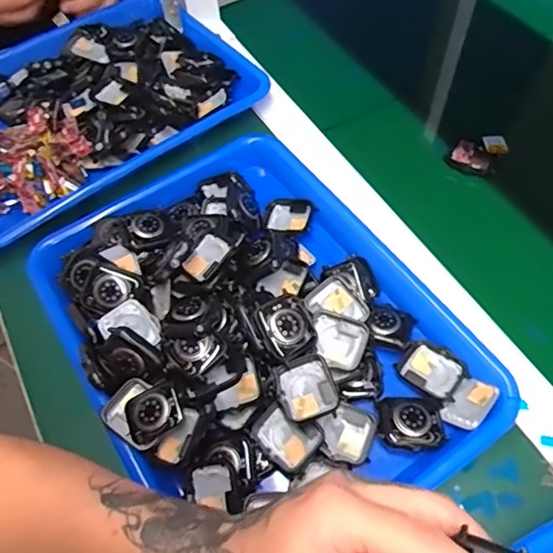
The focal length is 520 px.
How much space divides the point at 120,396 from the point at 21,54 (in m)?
0.43

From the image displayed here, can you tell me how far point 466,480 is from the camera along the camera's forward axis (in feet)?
1.16

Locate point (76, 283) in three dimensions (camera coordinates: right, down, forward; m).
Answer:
(-0.154, 0.005, 0.401)

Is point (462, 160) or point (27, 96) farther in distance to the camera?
point (27, 96)

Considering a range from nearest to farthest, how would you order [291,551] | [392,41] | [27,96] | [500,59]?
[291,551]
[27,96]
[392,41]
[500,59]

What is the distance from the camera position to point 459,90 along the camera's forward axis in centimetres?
137.2

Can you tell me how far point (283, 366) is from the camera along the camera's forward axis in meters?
0.36

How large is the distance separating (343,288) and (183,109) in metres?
0.26

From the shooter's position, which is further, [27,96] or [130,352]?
[27,96]

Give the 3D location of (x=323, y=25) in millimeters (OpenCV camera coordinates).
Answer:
(73, -387, 807)

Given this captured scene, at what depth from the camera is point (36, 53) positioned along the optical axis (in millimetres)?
590

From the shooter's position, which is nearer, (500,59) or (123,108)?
(123,108)

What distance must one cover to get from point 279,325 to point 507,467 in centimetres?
18.2

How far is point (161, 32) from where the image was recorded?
57.0cm

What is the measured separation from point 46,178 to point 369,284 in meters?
0.32

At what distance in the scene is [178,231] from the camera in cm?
43.2

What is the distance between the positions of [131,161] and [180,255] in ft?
0.46

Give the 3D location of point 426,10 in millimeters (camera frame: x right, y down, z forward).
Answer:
(238, -423, 830)

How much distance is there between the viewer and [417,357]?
39.2 cm

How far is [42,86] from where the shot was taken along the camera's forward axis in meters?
0.56

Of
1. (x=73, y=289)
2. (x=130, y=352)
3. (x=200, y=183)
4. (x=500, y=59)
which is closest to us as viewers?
(x=130, y=352)

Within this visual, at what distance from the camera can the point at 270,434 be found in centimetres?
36.1

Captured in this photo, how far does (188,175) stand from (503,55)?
1.15 meters
